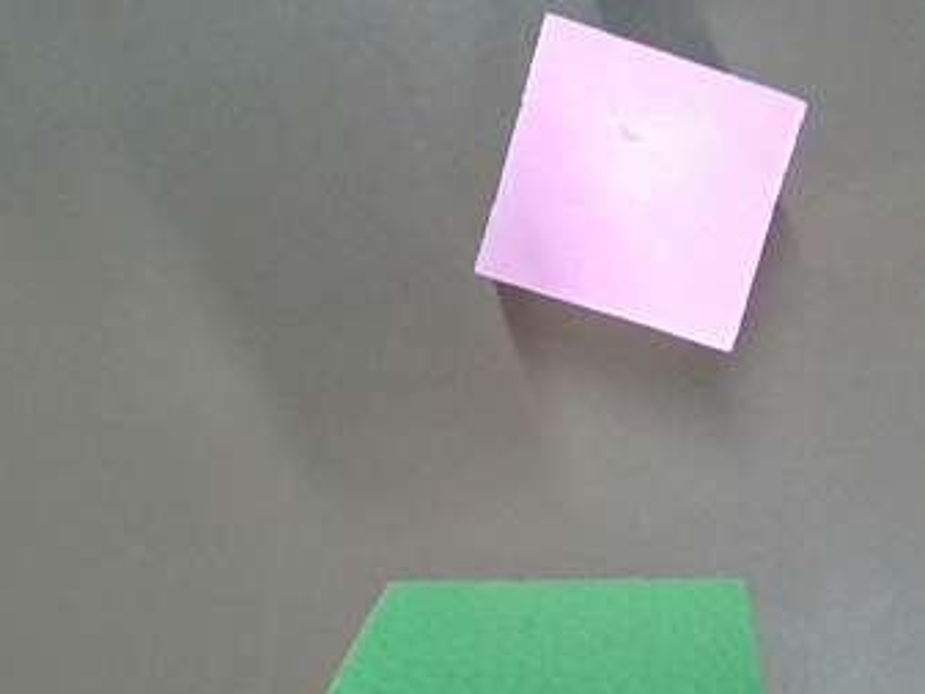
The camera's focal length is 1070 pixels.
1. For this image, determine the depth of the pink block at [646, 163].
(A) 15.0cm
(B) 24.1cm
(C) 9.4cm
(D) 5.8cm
(B) 24.1cm
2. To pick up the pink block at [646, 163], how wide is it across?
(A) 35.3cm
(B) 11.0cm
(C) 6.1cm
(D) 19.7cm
(C) 6.1cm
